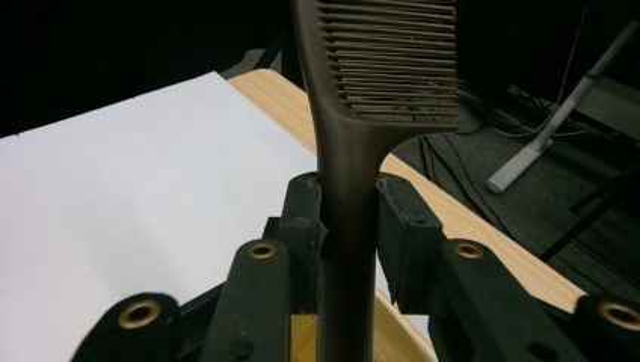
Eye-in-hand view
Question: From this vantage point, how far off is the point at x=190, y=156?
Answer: 365 mm

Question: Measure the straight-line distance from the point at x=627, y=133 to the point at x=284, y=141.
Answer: 1368 mm

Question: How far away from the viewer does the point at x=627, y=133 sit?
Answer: 1155 mm

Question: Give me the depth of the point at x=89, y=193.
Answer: 318 mm

